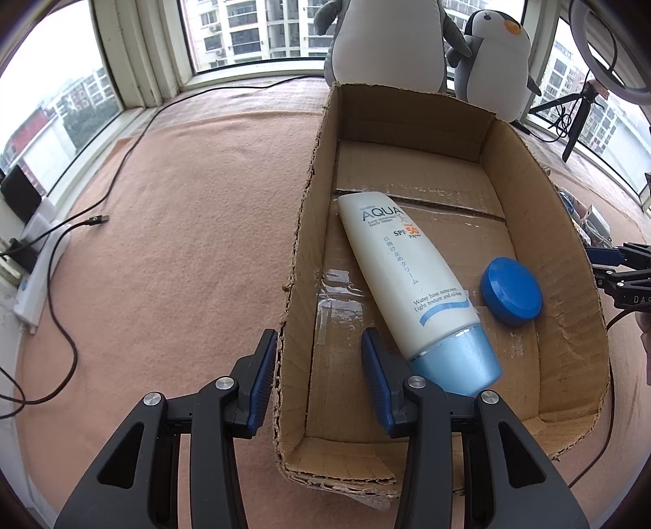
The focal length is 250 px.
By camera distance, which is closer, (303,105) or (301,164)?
(301,164)

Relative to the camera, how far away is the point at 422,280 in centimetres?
11.1

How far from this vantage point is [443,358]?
0.305ft

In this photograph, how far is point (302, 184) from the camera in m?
0.192

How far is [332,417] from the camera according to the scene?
11.0cm

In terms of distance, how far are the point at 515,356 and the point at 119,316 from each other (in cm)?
27.4

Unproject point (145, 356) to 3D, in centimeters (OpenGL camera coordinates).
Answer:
(-11.4, -5.5, -12.6)

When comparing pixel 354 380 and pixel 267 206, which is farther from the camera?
pixel 267 206

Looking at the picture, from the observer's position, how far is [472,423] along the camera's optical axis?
61 millimetres

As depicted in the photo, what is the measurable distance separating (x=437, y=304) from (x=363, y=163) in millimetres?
143

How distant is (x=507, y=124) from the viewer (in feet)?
0.506

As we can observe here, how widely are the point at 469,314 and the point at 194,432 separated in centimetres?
11.7

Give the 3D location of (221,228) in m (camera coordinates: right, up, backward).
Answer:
(-0.073, 0.031, -0.172)

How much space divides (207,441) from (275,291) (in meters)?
0.103

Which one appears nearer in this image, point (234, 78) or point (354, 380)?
point (354, 380)

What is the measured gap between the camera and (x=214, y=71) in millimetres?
345

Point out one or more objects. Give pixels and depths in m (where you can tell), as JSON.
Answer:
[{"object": "white sunscreen tube", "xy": [407, 272], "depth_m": 0.115}, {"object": "cardboard box", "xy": [565, 227]}, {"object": "round blue lid", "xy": [511, 291], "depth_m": 0.123}, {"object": "power strip", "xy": [39, 268]}]

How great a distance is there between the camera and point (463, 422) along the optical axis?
0.062m
